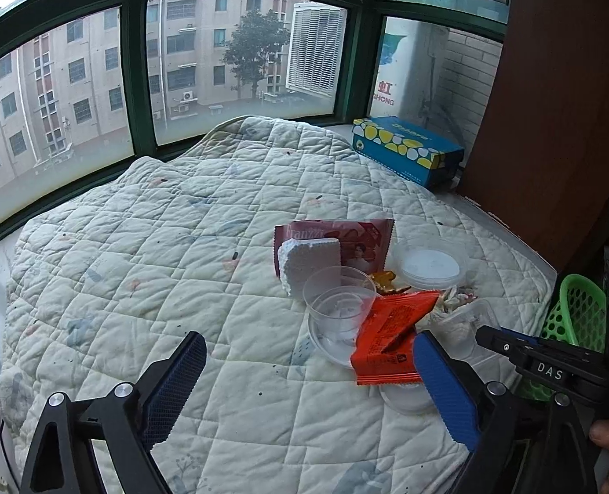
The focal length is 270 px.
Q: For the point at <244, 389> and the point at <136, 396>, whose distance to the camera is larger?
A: The point at <244, 389>.
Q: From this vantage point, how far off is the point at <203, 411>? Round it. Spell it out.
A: Eight inches.
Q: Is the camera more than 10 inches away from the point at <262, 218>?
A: Yes.
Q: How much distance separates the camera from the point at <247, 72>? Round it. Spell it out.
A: Twenty-three inches.
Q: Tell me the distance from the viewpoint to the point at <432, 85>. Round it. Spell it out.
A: Thirty-five inches.
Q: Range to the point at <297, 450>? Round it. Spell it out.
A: Seven inches.
